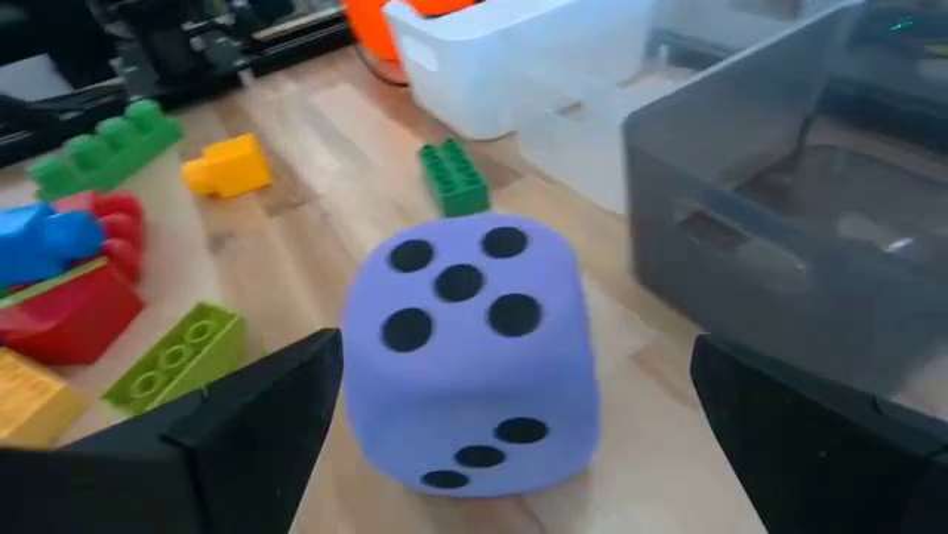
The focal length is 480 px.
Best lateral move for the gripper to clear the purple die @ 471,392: right.
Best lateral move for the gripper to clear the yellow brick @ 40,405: right.
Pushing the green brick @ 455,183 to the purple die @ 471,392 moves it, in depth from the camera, closer
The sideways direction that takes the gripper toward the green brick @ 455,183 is left.
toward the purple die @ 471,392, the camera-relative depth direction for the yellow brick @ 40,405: closer
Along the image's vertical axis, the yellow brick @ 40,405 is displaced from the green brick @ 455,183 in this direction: down.
